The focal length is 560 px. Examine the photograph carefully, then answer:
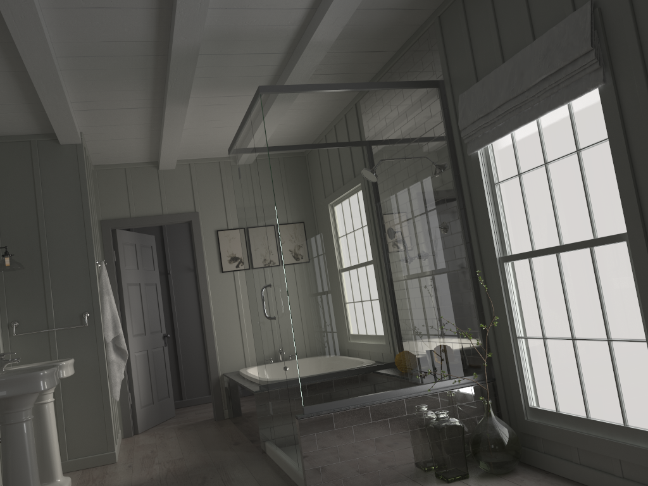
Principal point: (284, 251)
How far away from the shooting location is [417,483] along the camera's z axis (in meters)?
3.09

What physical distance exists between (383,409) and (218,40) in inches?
96.9

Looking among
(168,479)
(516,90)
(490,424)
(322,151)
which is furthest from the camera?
(168,479)

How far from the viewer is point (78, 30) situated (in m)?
3.20

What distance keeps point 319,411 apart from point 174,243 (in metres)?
4.52

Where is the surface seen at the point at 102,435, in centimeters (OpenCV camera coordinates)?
(-149, 149, 455)

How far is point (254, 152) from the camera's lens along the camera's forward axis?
360cm

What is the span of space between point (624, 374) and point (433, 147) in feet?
5.57

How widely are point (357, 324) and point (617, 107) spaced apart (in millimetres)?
1683

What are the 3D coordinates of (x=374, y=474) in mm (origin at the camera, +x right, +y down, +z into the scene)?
(500, 1243, 3115)

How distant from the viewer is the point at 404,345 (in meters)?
3.31

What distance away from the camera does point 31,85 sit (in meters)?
3.81

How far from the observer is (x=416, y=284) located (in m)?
3.38

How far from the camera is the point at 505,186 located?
3.17 metres

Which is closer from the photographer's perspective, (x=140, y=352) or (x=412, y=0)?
(x=412, y=0)

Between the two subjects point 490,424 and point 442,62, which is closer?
point 490,424

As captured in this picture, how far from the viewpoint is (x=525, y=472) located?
3.03 metres

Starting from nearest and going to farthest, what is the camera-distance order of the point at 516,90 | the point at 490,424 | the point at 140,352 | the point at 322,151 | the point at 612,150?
the point at 612,150 → the point at 516,90 → the point at 490,424 → the point at 322,151 → the point at 140,352

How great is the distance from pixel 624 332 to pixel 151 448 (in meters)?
3.87

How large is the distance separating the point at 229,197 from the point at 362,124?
291 centimetres

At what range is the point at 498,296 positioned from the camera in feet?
10.6

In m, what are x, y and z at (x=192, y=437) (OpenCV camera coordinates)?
(-0.84, 1.70, 5.11)
